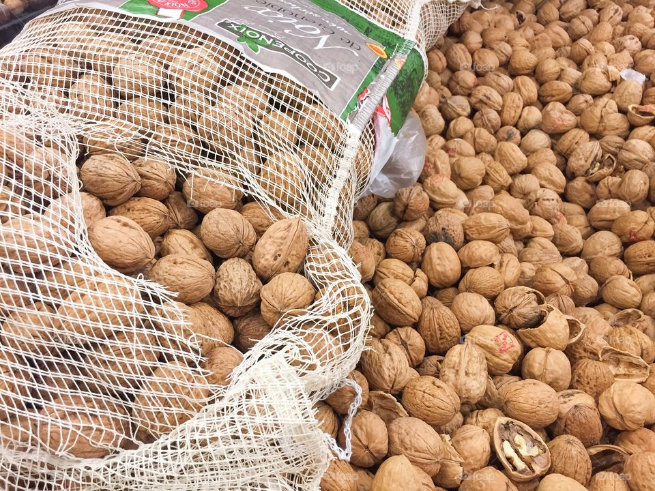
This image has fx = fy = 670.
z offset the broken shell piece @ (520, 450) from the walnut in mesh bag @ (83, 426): 8.8 cm
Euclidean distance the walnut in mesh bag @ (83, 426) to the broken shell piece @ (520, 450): 24.1 cm
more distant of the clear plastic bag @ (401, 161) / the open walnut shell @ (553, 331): the clear plastic bag
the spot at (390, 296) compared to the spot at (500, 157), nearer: the spot at (390, 296)
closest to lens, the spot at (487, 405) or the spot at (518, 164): the spot at (487, 405)
